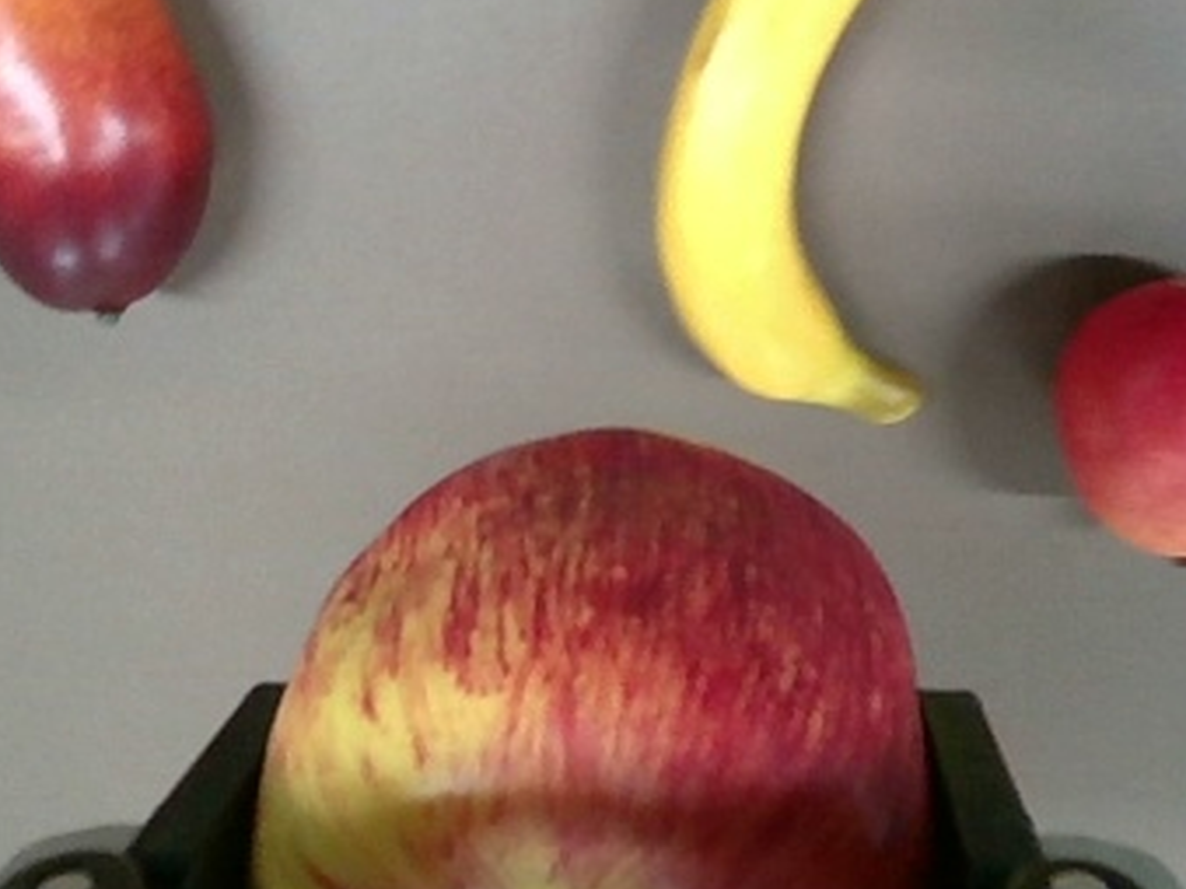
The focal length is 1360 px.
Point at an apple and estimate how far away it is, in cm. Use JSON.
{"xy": [589, 838], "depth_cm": 11.2}
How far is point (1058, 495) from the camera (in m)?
0.43
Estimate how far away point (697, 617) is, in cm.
12.8
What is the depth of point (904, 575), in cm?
43.7
